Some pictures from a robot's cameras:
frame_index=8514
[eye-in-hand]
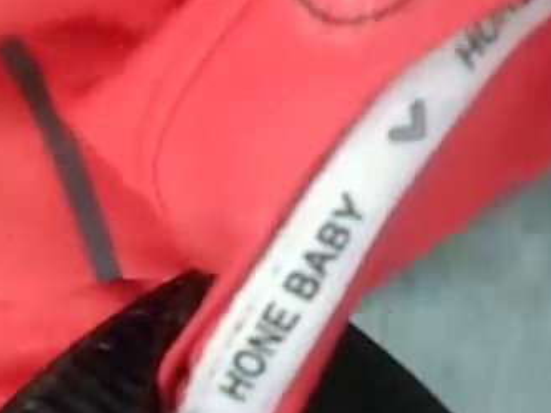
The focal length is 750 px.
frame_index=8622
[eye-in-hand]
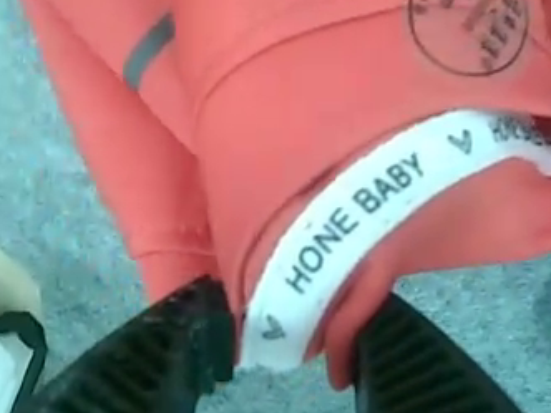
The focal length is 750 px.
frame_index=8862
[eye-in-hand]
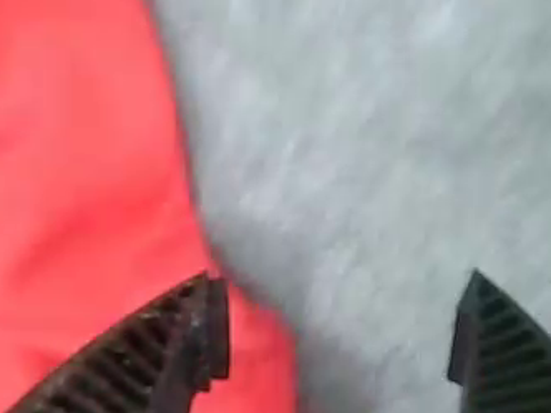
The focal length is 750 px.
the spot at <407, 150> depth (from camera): 7.0 inches
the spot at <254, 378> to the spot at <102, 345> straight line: 3.6 inches
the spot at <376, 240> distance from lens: 7.5 inches
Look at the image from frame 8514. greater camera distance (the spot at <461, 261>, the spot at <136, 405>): The spot at <461, 261>
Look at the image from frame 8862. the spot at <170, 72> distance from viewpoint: 6.8 inches
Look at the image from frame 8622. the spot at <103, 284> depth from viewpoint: 9.2 inches
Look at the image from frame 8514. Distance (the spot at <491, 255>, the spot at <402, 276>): 0.7 inches
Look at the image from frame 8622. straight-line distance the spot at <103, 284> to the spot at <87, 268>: 0.3 inches
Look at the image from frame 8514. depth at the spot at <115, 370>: 4.1 inches
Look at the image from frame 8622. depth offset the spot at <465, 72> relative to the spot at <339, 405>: -5.4 inches
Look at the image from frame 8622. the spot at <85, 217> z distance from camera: 8.7 inches
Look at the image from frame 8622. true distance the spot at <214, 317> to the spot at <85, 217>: 4.3 inches
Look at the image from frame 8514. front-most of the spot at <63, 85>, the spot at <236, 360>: The spot at <236, 360>
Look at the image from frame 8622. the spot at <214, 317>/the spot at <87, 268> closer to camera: The spot at <214, 317>
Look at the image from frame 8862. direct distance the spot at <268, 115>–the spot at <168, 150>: 1.0 inches
